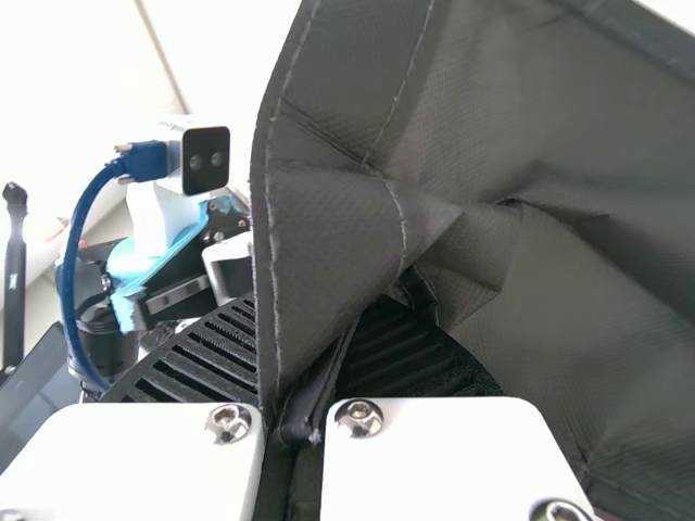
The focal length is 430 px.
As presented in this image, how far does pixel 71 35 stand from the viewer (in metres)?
3.054

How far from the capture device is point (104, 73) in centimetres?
323.1

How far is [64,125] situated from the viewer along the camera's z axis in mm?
2974
